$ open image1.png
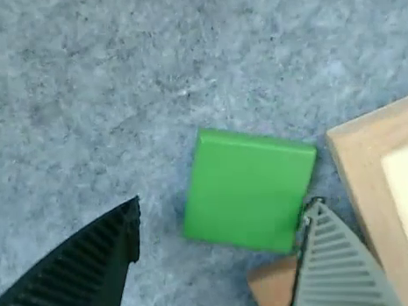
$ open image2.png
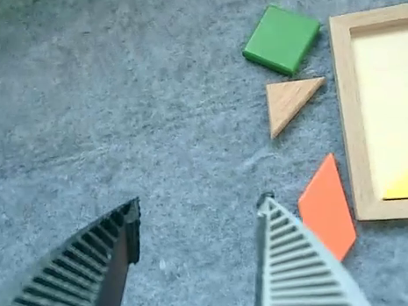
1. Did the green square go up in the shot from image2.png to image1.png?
No
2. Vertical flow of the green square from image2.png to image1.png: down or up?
Down
